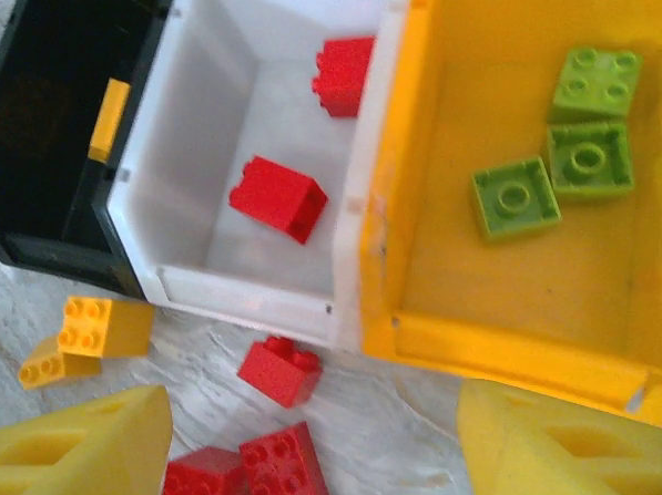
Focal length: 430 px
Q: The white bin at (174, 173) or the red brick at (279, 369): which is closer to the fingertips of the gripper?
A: The red brick
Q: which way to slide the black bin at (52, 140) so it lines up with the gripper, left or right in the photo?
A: Right
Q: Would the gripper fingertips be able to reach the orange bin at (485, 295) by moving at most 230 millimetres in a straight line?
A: Yes
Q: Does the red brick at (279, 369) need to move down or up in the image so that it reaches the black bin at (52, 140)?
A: Up
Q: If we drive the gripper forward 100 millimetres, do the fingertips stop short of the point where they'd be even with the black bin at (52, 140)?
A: Yes
